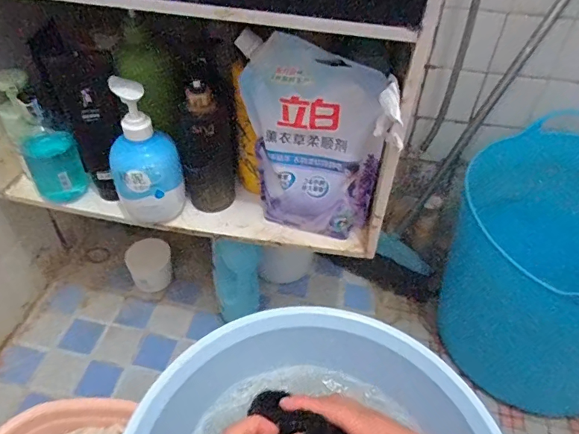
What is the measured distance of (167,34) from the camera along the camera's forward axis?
1.715 feet

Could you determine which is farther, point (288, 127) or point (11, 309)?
point (11, 309)

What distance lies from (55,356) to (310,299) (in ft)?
1.668

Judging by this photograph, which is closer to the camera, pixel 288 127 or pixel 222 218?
pixel 288 127

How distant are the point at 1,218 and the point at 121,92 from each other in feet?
1.339

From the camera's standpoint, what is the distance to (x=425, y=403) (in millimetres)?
529

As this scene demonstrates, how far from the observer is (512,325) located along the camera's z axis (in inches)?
36.51

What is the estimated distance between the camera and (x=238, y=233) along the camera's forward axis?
24.28 inches

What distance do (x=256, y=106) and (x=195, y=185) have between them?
0.158m

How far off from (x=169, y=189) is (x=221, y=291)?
1.196 feet

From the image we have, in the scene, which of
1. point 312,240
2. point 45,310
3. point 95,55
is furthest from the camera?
point 45,310

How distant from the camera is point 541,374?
0.909 metres

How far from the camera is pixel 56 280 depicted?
931 mm

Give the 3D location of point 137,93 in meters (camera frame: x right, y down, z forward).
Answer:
(-0.178, -0.145, 0.508)

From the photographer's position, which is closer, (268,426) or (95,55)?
(268,426)

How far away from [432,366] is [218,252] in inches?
20.29

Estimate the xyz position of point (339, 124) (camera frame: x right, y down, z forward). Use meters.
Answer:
(0.058, -0.108, 0.511)

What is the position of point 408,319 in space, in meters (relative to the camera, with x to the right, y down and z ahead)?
(0.258, 0.222, 0.939)

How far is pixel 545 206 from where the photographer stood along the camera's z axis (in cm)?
88.7

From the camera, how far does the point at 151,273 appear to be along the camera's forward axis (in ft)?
2.986

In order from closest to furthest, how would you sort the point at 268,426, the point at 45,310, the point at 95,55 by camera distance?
the point at 268,426
the point at 95,55
the point at 45,310

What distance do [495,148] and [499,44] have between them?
0.207 m

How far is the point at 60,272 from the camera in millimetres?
937
